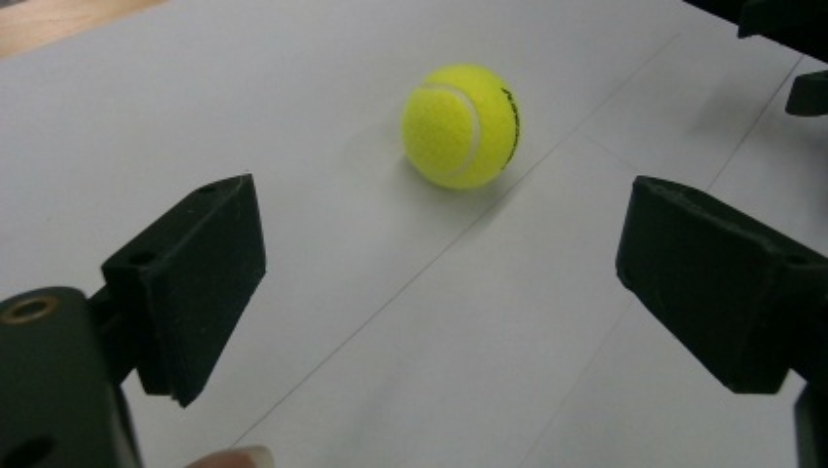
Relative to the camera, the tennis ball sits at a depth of eight inches.
